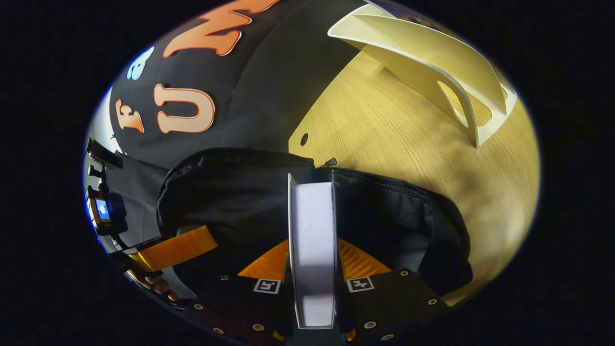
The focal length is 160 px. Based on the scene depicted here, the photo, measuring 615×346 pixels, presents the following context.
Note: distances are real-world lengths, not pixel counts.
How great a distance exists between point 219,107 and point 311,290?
0.67 m

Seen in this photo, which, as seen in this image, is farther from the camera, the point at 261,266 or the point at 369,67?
the point at 369,67

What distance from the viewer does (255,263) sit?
0.316ft

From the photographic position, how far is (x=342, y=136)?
36.1 cm

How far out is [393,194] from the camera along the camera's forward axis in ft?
0.60

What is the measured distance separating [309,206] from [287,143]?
0.70 metres

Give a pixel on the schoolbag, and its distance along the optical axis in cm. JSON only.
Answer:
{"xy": [384, 216], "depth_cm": 18.8}

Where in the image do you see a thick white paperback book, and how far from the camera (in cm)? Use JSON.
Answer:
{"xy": [312, 245], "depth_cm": 11.4}

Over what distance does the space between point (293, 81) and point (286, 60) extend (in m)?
0.10

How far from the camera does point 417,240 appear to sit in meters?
0.14

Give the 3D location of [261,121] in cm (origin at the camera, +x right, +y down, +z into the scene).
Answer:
(-20.3, -27.2, 61.0)

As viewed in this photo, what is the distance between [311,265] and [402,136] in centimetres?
24.4

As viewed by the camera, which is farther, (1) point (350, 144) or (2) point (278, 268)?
(1) point (350, 144)

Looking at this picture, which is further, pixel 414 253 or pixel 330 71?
pixel 330 71

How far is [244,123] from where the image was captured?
1.967 ft

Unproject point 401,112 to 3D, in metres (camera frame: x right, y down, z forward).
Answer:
(0.165, -0.129, 0.214)

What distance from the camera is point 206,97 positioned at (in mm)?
412

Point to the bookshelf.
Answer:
[432, 53]

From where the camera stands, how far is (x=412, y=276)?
5.6 cm

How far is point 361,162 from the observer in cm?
29.3
